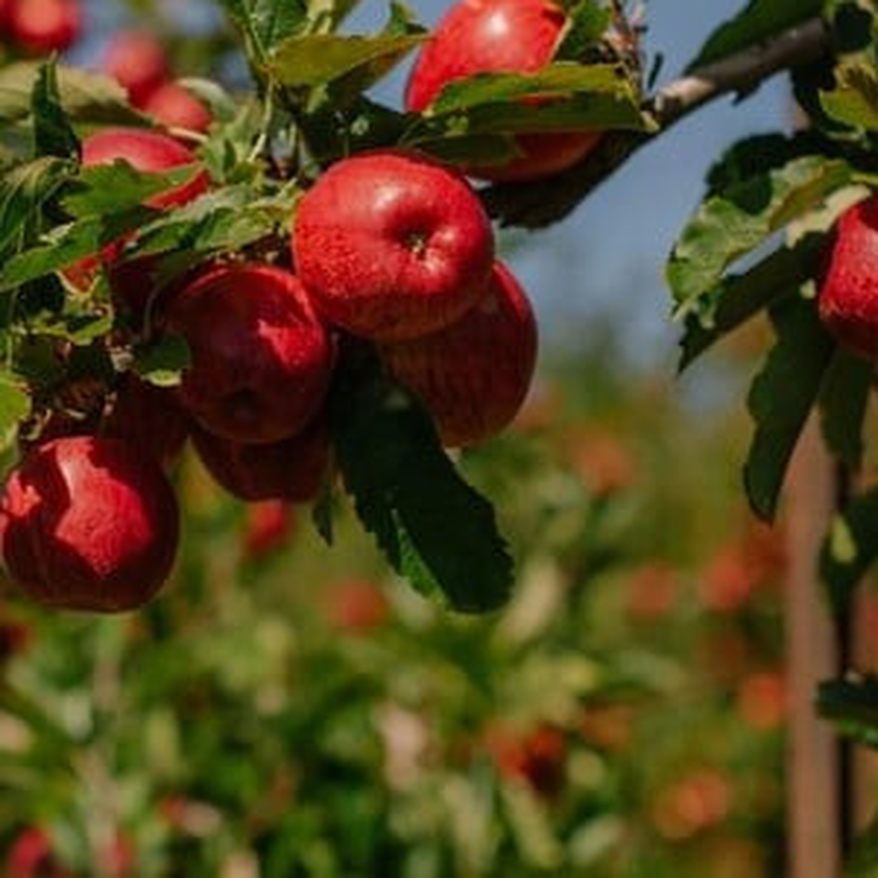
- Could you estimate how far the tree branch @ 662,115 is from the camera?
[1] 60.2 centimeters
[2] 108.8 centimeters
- 2
